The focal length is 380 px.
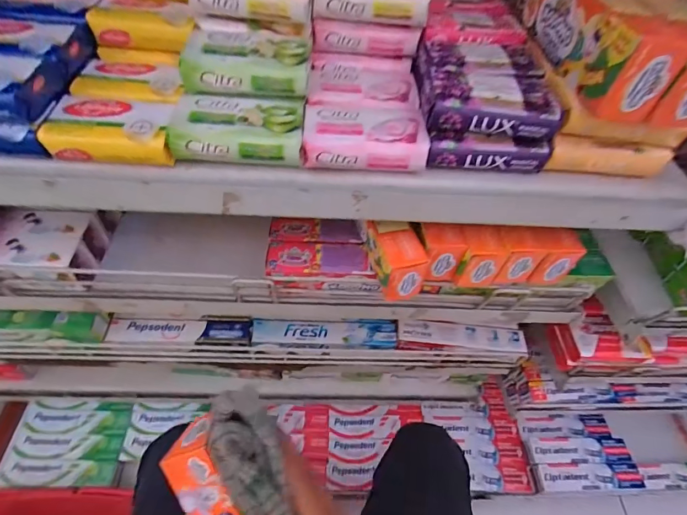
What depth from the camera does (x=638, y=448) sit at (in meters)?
0.94

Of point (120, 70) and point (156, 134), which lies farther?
point (120, 70)

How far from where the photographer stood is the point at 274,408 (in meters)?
0.83

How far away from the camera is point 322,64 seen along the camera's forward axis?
0.30 m

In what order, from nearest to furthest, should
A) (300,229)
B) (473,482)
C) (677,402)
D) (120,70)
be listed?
(120,70), (300,229), (677,402), (473,482)

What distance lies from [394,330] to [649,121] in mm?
330

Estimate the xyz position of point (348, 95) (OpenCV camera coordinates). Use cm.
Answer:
(0.3, -11.6, 27.3)

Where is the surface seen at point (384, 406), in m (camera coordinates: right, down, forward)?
(0.089, 0.327, 0.843)

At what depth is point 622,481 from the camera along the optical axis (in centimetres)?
74.8

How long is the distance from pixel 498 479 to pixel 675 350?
0.44m

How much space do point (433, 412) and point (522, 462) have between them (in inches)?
7.64

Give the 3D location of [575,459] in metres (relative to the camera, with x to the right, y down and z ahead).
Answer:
(0.462, 0.401, 0.763)

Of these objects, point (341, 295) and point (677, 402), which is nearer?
point (341, 295)

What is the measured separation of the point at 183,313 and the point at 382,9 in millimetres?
396

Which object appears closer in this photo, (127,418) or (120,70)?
(120,70)

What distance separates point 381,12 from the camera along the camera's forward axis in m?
0.27

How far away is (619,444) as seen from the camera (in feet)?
2.61

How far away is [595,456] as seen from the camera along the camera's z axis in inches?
30.21

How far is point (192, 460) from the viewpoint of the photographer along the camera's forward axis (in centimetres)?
24.6

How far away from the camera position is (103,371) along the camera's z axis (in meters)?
0.60

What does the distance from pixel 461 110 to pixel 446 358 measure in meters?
0.35

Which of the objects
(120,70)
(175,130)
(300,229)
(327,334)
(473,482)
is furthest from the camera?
(473,482)

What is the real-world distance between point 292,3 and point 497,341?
427 mm
